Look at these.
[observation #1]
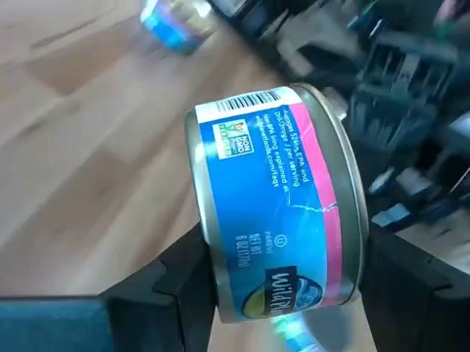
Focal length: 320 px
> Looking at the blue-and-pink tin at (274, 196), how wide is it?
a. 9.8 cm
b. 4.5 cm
b
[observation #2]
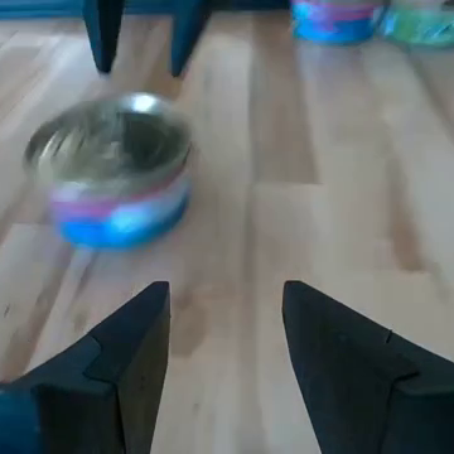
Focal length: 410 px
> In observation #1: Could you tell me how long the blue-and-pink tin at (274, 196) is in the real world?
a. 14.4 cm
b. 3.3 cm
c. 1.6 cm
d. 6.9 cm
d
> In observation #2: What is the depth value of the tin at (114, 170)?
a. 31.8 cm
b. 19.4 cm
b
